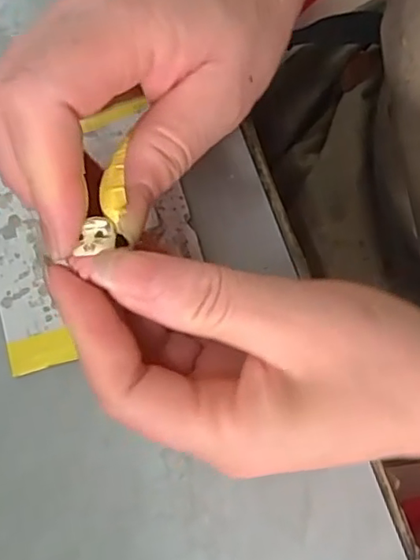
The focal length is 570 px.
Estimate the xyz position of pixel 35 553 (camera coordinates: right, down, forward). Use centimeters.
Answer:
(-6.9, 10.8, 21.7)

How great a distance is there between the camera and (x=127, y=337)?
167 mm

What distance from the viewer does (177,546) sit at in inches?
8.48

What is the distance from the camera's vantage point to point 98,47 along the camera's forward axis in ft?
0.508

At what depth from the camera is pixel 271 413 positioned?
16.1 cm

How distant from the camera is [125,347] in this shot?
0.166 m

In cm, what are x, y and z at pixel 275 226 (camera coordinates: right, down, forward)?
(2.8, -2.2, 24.4)

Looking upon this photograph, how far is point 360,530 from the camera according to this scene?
214 millimetres

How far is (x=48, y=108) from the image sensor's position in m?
0.152

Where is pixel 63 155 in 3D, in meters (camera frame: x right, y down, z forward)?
(-0.040, -0.034, 0.157)

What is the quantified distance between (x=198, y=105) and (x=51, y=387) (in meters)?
0.127

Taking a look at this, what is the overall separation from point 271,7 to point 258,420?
0.136 m

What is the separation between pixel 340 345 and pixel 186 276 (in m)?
0.049

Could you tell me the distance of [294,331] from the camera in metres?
0.162

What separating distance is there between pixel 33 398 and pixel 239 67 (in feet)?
0.492

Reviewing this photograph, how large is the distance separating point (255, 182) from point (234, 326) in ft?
0.336

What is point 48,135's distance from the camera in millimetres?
154
